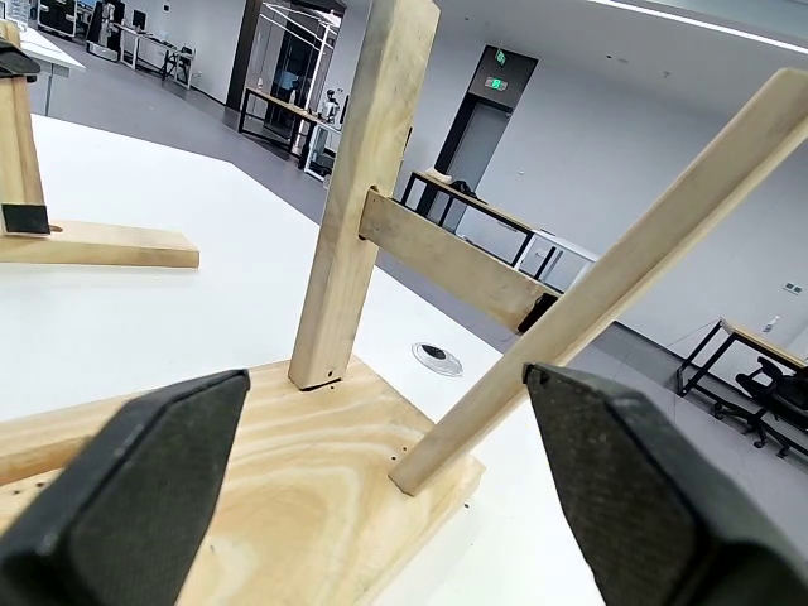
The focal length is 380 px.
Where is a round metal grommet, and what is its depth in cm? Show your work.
Position in the image: (436, 359)
Edge pixels: (412, 347), (461, 371)
Apparent span = sqrt((461 - 412)**2 + (371 - 347)**2) = 55 px
Physical span ~ 5.6 cm
Depth = focal length * physical span / apparent span = 380 * 5.6 / 55 = 38.7 cm
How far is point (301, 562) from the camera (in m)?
0.143
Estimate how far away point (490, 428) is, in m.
0.165
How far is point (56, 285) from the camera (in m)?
0.260
